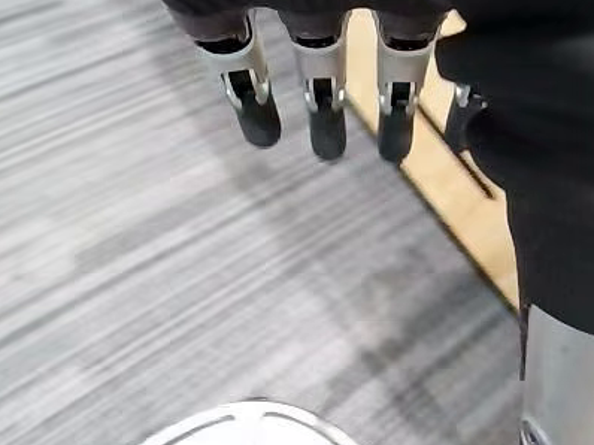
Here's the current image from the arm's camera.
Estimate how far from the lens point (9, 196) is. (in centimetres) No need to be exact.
Approx. 70 centimetres

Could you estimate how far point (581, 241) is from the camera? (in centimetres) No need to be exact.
Approx. 9 centimetres

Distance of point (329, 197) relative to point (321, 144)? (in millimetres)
Approx. 526 millimetres

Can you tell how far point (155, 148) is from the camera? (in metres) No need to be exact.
Approx. 0.74 metres

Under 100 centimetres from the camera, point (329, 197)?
Yes

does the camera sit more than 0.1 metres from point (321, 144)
Yes

